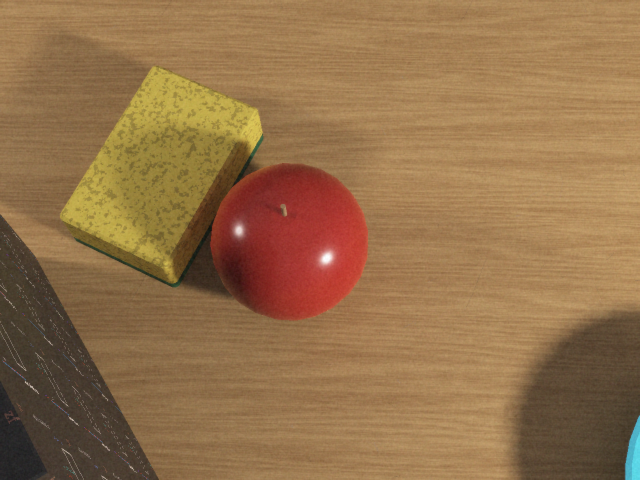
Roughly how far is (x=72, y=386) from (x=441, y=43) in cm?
33.0

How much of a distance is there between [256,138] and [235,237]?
9.9cm

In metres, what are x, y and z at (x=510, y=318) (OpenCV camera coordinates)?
(0.103, 0.043, 0.593)

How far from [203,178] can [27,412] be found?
0.302 meters

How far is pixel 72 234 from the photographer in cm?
60.8

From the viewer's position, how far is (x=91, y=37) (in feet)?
2.191

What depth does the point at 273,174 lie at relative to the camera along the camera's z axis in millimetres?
553

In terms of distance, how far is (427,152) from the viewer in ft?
2.068

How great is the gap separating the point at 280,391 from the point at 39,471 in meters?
0.309

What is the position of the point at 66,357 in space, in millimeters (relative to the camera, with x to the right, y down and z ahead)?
(-110, 51, 475)

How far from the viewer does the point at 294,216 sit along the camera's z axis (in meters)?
0.537

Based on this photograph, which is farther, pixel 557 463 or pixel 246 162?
pixel 246 162

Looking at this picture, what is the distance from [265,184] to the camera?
54.9cm

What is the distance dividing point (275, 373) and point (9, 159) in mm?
205

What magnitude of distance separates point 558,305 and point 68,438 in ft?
1.068

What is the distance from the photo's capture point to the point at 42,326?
0.454m

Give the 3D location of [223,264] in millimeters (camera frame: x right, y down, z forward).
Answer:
(-49, 12, 552)

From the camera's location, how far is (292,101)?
0.646 meters

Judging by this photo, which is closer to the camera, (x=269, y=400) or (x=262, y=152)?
(x=269, y=400)

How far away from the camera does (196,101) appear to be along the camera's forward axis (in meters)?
0.609

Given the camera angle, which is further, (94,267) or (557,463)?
(94,267)
